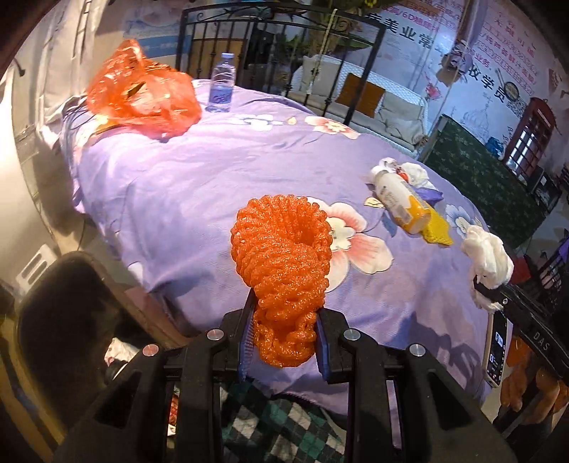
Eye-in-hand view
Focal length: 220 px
Measured from the camera, pixel [383, 68] is one hundred seventy-three centimetres away.
Measured from the camera, pixel [153, 88] is twenty-nine centimetres away.
Measured from the camera, pixel [328, 412] is twenty centimetres away.
Measured from the camera, pixel [450, 345] is nineteen centimetres away.
Measured from the camera, pixel [110, 243] is thirty-two centimetres away.
Measured from the camera, pixel [205, 106] is fifty-four centimetres away.
Measured from the camera, pixel [99, 229] is thirty-four centimetres away.
Pixel [328, 412] and pixel [450, 345] sit about eighteen centimetres from each other.
